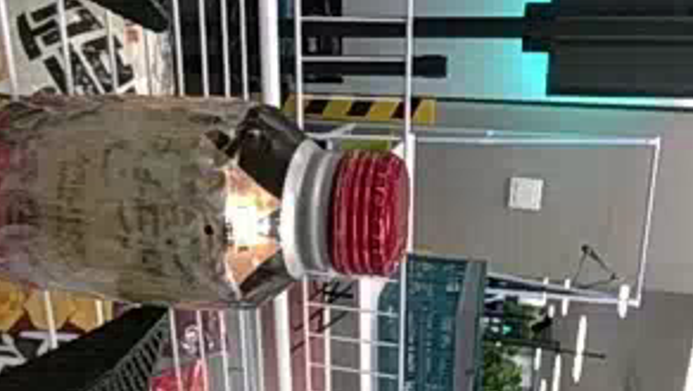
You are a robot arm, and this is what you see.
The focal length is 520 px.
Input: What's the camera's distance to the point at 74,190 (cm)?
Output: 14.3
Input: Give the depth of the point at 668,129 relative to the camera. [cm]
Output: 177.1
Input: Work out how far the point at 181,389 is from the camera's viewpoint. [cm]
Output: 46.6
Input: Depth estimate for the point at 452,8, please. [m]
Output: 1.920
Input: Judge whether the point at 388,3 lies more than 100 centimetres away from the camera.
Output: Yes.
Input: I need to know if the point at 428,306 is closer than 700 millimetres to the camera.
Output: No.
